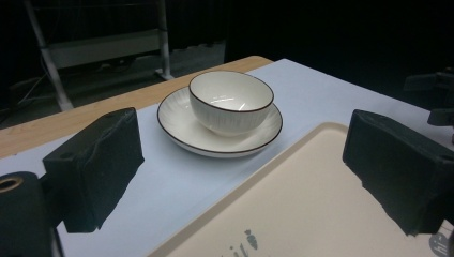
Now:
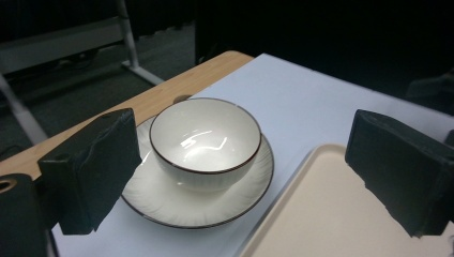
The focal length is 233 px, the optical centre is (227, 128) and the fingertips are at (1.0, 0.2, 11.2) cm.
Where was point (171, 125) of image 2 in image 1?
[204, 88]
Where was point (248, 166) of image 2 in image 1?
[261, 116]
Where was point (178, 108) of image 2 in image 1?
[208, 76]
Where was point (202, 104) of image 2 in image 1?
[229, 75]
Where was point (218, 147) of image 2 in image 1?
[238, 108]
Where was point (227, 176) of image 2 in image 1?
[244, 117]
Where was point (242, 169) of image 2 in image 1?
[256, 116]
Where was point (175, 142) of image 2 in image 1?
[207, 100]
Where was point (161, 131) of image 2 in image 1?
[197, 90]
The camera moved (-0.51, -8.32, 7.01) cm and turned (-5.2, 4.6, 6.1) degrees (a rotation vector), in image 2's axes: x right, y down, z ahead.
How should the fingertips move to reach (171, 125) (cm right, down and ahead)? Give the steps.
Match in image 1: (204, 88)
Lens distortion: small
Corrected for the turn = (204, 88) rotated by (5.2, -4.6, -6.1) degrees = (179, 69)
Shift in y = 69 − 125 = -56 px
Pixels from centre = 69 − 128 = -59 px
Depth = (focal length × move down − pixels from centre × move ahead) / shift = (233 × (-8.32) − (-59) × 7.01) / (-56) = (-1938.56 − (-413.59)) / (-56) = -1524.97 / (-56) = 27.2 cm
Right of the camera = (x − centre x) × depth / focal length = (171 − 227) × 27.2 / 233 = -6.5 cm
Down from the camera = (y − centre y) × depth / focal length = (125 − 128) × 27.2 / 233 = -0.4 cm
From the fingertips = (right, down, depth) − fingertips = (-6.5, -0.4, 27.2) − (1.0, 0.2, 11.2) = (-7.5, -0.6, 16.0) cm
Between the fingers? no
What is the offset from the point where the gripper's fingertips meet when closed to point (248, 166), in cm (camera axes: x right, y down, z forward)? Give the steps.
Match in image 1: (261, 116)
Lens distortion: small
Corrected for the turn = (261, 116) rotated by (5.2, -4.6, -6.1) degrees = (240, 92)
Shift in y = 92 − 166 = -74 px
Pixels from centre = 92 − 128 = -36 px
Depth = (focal length × move down − pixels from centre × move ahead) / shift = (233 × (-8.32) − (-36) × 7.01) / (-74) = (-1938.56 − (-252.36)) / (-74) = -1686.2 / (-74) = 22.8 cm
Right of the camera = (x − centre x) × depth / focal length = (248 − 227) × 22.8 / 233 = 2.1 cm
Down from the camera = (y − centre y) × depth / focal length = (166 − 128) × 22.8 / 233 = 3.7 cm
From the fingertips = (right, down, depth) − fingertips = (2.1, 3.7, 22.8) − (1.0, 0.2, 11.2) = (1.1, 3.5, 11.6) cm
Between the fingers? no
